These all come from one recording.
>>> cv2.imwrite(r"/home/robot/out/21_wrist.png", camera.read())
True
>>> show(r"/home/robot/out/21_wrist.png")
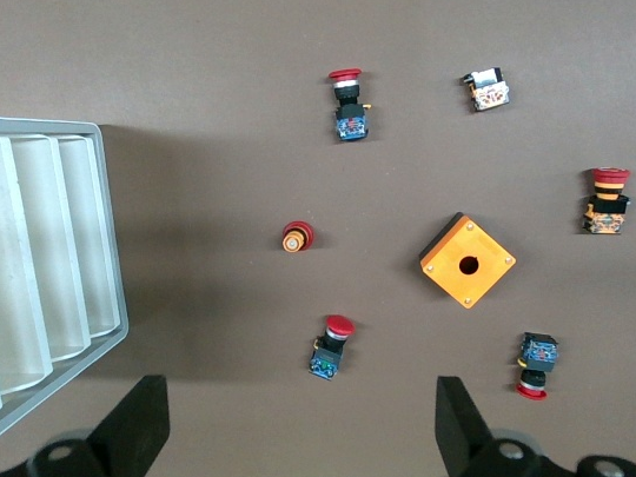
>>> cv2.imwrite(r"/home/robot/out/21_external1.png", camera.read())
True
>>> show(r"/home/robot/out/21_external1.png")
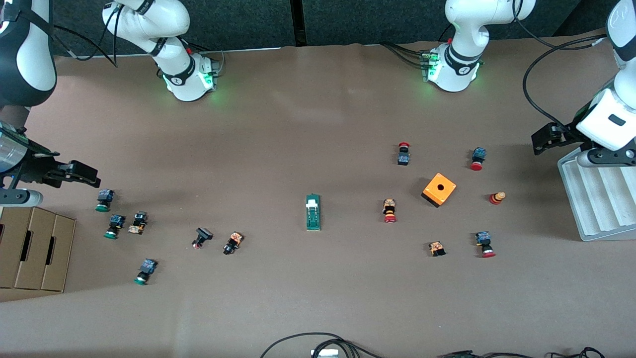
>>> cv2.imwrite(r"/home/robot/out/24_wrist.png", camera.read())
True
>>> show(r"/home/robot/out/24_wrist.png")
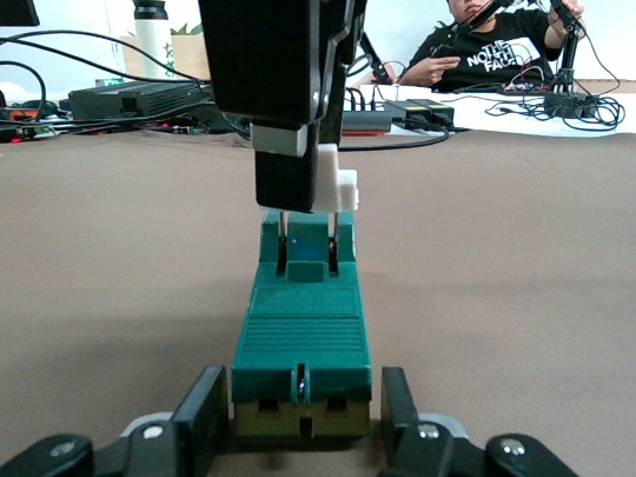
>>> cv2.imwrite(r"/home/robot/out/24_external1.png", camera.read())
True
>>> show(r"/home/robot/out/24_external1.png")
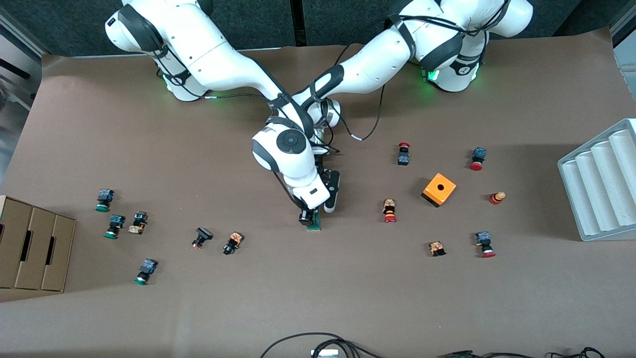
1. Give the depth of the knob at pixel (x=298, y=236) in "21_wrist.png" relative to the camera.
Depth: 21.2 inches.
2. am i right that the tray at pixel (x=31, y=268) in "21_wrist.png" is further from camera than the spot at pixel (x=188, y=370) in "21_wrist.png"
no
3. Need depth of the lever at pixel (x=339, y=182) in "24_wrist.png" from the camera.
Roughly 7.6 inches.
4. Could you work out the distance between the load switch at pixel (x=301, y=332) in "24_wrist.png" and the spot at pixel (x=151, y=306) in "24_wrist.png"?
Around 4.3 inches.
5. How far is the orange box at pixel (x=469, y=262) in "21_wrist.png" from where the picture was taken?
The depth is 19.9 inches.
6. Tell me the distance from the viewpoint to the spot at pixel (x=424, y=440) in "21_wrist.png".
24.4 inches, roughly.
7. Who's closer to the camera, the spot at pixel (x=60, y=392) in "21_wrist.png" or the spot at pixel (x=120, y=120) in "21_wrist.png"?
It's the spot at pixel (x=120, y=120) in "21_wrist.png".
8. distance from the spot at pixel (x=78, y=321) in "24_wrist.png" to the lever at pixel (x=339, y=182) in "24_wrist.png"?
About 5.6 inches.
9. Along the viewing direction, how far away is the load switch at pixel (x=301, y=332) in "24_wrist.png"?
Looks like 6.2 inches.
